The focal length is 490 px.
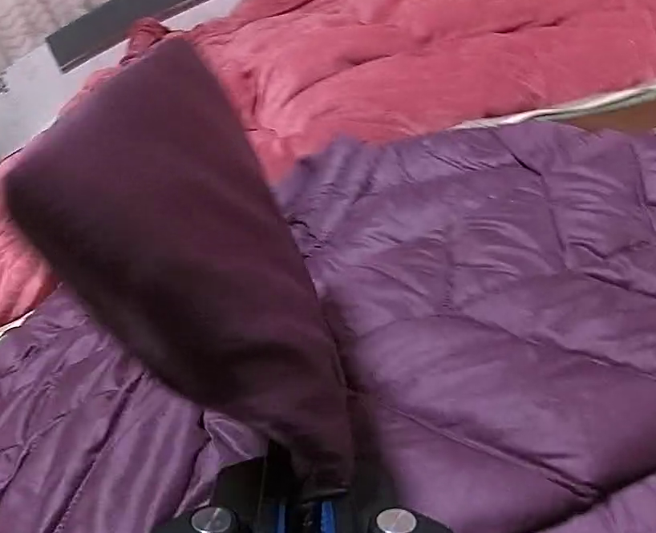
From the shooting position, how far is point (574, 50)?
55.2 centimetres

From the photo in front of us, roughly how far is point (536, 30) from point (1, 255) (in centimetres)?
81.2

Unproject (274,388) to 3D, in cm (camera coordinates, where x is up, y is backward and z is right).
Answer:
(-2.2, -8.5, -0.9)

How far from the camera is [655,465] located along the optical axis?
0.359ft

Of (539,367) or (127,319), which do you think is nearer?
(127,319)

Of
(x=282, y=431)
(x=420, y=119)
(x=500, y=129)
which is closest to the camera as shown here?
(x=282, y=431)

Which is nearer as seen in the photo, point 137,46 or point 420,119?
point 420,119

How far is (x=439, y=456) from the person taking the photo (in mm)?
125

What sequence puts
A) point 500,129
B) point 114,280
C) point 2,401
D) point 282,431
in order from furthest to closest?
1. point 500,129
2. point 2,401
3. point 282,431
4. point 114,280

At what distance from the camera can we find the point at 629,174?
0.215 meters

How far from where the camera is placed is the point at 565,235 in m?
0.202

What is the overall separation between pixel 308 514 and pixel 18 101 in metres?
2.476

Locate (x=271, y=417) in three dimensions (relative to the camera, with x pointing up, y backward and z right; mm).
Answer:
(-27, -84, -10)

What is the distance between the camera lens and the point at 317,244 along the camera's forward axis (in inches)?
10.35

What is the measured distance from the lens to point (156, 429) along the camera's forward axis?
0.578ft

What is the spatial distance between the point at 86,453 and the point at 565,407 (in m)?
0.181

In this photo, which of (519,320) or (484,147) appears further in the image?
(484,147)

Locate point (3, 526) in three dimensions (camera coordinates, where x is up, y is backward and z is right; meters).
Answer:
(-0.111, -0.156, -0.139)

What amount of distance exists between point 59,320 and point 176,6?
6.724 ft

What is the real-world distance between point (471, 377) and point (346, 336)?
2.12 inches

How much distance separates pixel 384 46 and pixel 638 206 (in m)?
0.529

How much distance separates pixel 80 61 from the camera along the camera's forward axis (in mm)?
1891

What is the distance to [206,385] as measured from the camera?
0.078 metres
